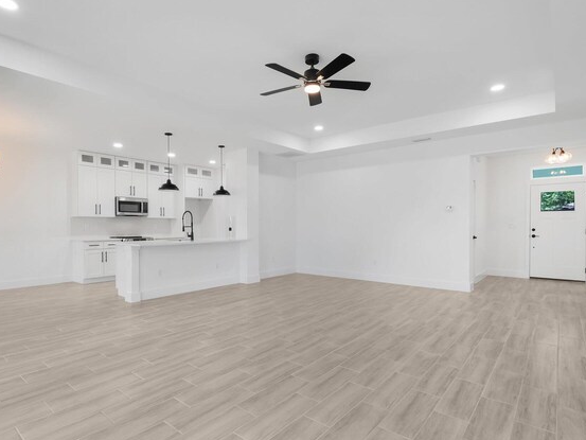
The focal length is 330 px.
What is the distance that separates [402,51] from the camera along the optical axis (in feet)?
12.3

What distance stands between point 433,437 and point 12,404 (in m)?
2.86

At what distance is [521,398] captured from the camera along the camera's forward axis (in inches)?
97.2

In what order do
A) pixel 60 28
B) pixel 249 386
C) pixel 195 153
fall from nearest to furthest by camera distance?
pixel 249 386
pixel 60 28
pixel 195 153

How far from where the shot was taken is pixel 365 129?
22.2 feet

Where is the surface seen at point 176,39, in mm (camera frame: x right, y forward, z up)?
(-1220, 3398, 1873)

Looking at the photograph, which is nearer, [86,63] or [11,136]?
[86,63]

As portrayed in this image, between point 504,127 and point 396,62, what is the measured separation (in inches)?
118

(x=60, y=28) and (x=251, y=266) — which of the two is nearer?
(x=60, y=28)

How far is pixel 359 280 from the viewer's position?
757 cm

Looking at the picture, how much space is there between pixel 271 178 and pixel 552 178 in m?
6.37

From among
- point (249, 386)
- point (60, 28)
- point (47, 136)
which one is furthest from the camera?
point (47, 136)

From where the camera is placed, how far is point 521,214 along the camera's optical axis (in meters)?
8.03

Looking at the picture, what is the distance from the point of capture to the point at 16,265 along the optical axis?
6.37 metres

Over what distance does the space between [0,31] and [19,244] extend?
195 inches

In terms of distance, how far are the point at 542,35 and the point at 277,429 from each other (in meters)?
4.35

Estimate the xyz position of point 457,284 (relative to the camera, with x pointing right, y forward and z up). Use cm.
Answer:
(316, 643, -126)

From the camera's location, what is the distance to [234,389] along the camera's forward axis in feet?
8.07

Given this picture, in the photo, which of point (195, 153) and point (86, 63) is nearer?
point (86, 63)

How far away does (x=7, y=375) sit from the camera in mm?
2596

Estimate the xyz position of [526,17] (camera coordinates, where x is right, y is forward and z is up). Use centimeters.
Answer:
(214, 319, 186)

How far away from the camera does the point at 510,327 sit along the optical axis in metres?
4.18

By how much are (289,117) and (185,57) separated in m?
2.45
